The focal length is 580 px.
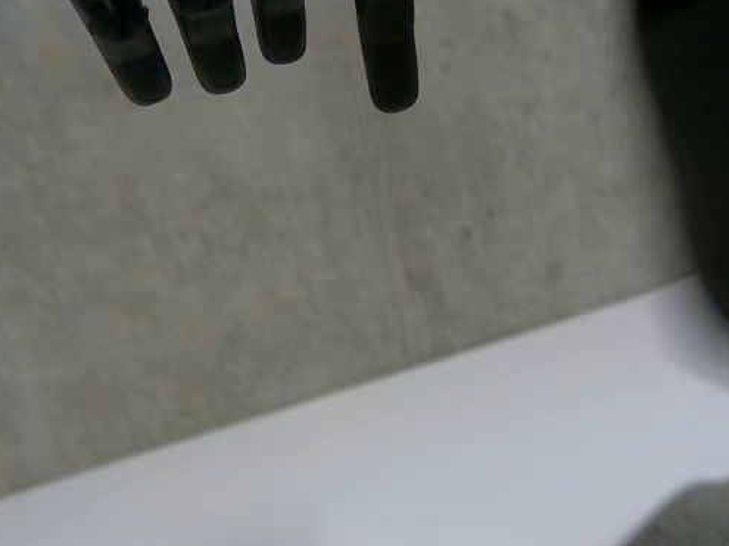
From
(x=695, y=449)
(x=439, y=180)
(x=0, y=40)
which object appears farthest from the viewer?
(x=439, y=180)

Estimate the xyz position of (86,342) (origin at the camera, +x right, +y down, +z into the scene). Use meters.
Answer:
(-0.298, 0.074, 0.637)

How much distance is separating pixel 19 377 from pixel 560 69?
718 millimetres

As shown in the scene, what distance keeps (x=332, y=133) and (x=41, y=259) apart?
334 millimetres

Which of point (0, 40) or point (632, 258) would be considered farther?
point (632, 258)

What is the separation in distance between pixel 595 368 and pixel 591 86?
1.191ft

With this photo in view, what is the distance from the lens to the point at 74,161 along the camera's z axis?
0.602m

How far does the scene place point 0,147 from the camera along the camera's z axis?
0.585m

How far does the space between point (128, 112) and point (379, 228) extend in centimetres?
30.0

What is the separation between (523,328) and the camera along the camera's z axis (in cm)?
76.2

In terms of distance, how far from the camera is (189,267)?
0.649 meters

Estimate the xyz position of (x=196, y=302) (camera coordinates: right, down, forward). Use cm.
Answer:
(-18.7, 3.2, 65.7)

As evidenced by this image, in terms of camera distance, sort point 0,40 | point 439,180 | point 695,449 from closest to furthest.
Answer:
point 695,449, point 0,40, point 439,180

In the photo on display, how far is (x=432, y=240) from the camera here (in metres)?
0.710

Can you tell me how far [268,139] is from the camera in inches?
25.33

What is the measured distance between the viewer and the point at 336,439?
1.992 feet

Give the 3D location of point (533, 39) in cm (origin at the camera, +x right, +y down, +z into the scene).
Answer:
(21.0, -29.1, 69.5)

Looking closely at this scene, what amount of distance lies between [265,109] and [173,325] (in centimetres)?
26.2

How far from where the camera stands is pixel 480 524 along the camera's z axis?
17.62 inches

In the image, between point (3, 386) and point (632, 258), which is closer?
point (3, 386)

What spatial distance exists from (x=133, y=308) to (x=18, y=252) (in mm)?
124

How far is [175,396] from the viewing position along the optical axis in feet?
2.198

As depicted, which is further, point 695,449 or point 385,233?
point 385,233
